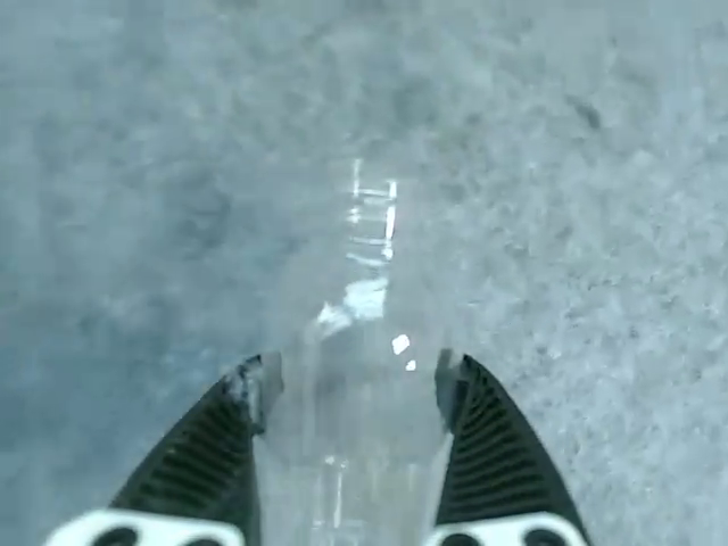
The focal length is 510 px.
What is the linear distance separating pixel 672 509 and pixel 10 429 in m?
0.209

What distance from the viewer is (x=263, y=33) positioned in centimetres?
15.3

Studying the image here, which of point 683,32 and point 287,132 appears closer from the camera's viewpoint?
point 287,132

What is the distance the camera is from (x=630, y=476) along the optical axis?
17.4 centimetres

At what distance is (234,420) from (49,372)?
0.074 meters

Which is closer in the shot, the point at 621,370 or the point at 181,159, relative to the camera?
the point at 181,159

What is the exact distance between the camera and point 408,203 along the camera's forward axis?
161 mm

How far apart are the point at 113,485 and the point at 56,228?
74 mm

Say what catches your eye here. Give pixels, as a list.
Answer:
- clear bottle (364, 286)

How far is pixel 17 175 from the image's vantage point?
0.459 ft

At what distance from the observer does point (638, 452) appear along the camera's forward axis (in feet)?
0.572

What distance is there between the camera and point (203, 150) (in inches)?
5.89

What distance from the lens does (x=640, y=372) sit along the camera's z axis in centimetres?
17.5

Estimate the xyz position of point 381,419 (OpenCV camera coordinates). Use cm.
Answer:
(0.1, 3.9, 13.7)

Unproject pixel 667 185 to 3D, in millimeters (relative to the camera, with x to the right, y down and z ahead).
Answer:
(99, -30, 177)

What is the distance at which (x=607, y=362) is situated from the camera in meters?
0.173

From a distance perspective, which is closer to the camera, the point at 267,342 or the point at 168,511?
the point at 168,511

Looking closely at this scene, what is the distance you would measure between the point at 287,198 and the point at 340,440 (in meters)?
0.071
